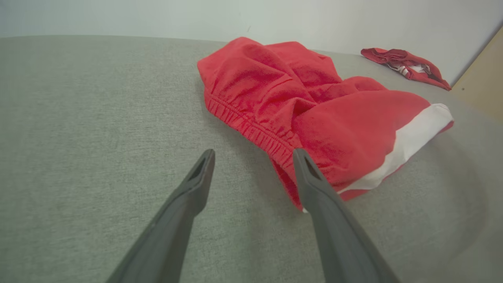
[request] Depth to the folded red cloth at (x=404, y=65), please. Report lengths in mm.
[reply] 445
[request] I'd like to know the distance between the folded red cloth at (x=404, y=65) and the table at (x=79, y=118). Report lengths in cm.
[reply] 62.3
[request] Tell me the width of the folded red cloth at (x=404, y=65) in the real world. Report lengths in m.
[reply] 0.052
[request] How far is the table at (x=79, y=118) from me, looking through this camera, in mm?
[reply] 179
